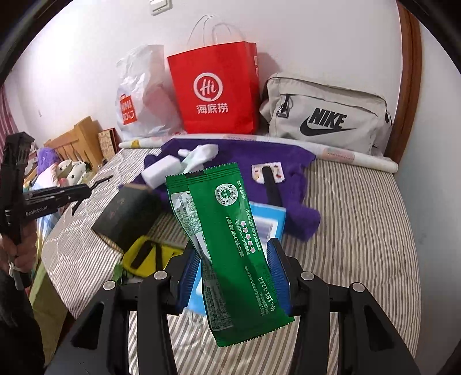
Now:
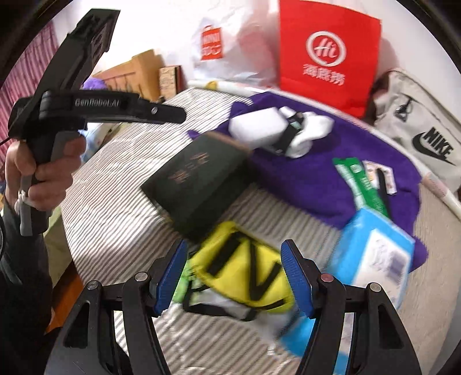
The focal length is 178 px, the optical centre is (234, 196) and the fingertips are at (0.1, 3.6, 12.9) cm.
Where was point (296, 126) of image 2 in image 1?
[186, 161]
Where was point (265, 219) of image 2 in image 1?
[172, 231]
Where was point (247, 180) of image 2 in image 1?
[156, 208]
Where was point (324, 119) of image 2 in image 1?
[206, 146]
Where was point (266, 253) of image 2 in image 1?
[165, 250]
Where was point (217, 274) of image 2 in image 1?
[138, 267]
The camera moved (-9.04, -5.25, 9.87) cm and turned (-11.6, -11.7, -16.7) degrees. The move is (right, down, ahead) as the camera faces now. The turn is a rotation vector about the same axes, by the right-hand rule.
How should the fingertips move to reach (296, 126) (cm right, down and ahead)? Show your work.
Match in image 1: (186, 161)
Lens distortion: too large to triangulate
Depth by eye ≈ 25.4 cm
Right of the camera ≈ 9.8 cm
Down from the camera ≈ -11.1 cm
Offset = (right, down, depth) - fingertips = (9.8, -11.1, 25.4) - (0.1, 3.6, 12.9) = (9.7, -14.7, 12.5) cm
Between the fingers? no
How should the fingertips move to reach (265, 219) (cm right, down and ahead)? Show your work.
Match in image 1: (172, 231)
Lens distortion: too large to triangulate
Depth by eye ≈ 21.6 cm
Right of the camera = (x - centre x) · depth / focal length = (265 - 234) · 21.6 / 178 = 3.8 cm
Down from the camera = (y - centre y) · depth / focal length = (219 - 196) · 21.6 / 178 = 2.8 cm
Offset = (right, down, depth) - fingertips = (3.8, 2.8, 21.6) - (0.1, 3.6, 12.9) = (3.7, -0.8, 8.7) cm
Between the fingers? no
